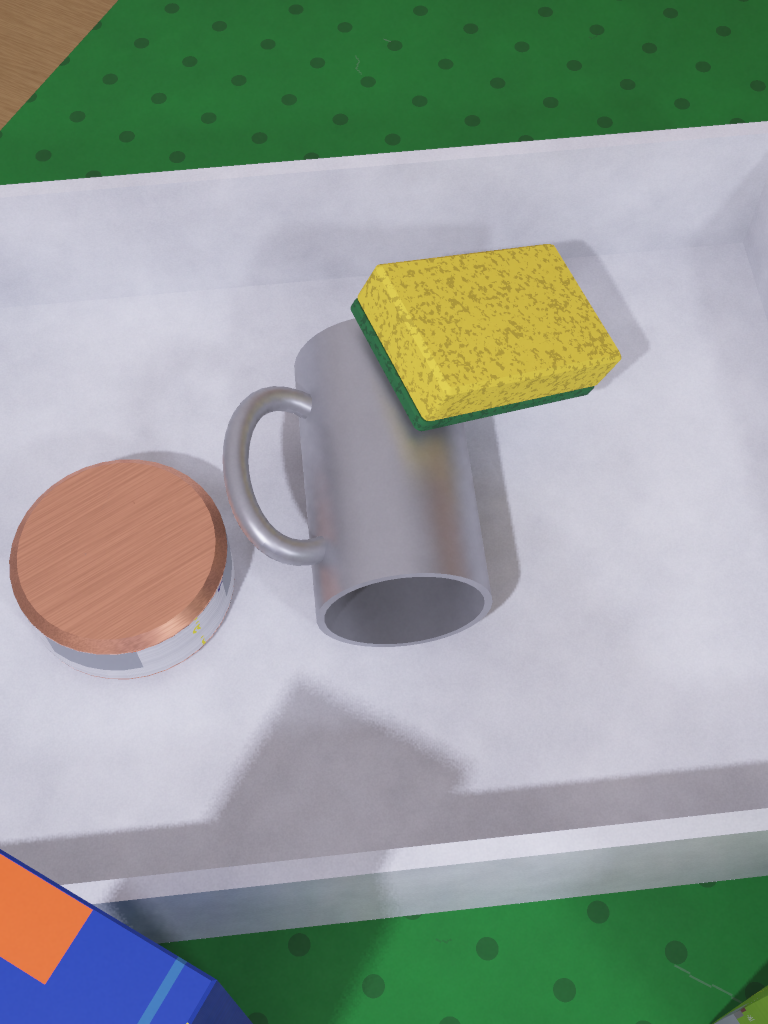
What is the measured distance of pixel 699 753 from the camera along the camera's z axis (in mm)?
486

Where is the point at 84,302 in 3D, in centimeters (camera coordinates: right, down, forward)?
(-14.0, -9.8, 59.1)

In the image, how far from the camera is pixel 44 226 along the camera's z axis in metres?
0.55

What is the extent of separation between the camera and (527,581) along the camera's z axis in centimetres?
52.2

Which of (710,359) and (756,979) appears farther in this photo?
(710,359)

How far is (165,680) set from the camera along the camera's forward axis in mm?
502

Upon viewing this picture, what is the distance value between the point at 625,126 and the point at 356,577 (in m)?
0.32

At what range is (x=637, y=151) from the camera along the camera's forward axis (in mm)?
544

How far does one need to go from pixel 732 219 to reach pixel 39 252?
318mm

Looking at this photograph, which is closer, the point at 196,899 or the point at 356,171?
the point at 196,899

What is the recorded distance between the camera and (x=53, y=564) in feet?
1.60

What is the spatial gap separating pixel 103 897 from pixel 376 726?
0.14m

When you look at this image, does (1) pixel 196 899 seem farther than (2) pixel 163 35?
No

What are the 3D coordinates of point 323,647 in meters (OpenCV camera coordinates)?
(-0.024, 0.055, 0.508)

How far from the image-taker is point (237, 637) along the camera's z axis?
51.0cm

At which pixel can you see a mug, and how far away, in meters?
(368, 501), 0.465 meters

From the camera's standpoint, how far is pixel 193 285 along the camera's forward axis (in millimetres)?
590

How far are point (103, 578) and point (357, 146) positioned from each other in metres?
0.28
